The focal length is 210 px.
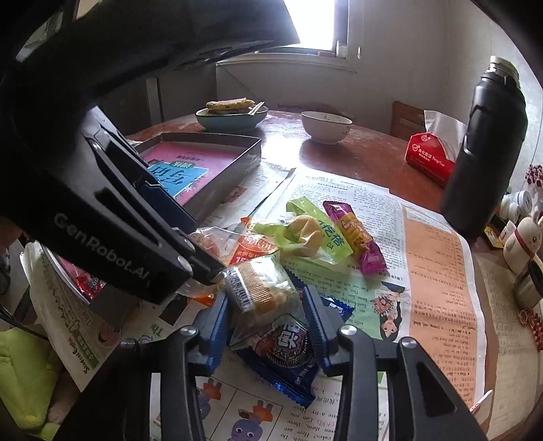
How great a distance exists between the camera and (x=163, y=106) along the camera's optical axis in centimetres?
78.9

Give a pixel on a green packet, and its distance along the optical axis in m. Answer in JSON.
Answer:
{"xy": [319, 234], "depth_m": 0.155}

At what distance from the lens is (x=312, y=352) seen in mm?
100

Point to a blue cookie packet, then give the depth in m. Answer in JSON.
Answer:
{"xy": [288, 353], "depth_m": 0.100}

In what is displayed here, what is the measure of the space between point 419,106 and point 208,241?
143.7 centimetres

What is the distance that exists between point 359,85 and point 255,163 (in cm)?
114.8

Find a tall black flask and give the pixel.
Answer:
(485, 153)

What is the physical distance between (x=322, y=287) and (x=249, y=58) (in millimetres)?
1445

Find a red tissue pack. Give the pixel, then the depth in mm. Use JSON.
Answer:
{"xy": [429, 156], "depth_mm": 316}

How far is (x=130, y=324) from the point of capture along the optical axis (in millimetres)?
125

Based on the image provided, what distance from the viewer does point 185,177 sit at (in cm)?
25.8

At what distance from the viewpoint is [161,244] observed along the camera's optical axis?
0.061m

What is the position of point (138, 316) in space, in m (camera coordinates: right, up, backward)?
(-0.101, -0.061, -0.131)

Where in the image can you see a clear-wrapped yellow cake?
(261, 288)

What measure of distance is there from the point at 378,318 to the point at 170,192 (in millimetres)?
253

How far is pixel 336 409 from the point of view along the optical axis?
0.297 feet

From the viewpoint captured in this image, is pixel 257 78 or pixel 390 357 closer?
pixel 390 357

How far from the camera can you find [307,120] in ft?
1.236

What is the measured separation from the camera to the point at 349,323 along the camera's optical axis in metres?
0.134

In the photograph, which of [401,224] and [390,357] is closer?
[390,357]

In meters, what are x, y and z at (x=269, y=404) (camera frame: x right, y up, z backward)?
(0.000, -0.101, -0.095)

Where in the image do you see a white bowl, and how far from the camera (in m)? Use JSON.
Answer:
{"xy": [326, 126], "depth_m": 0.359}

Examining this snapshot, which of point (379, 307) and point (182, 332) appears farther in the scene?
point (379, 307)
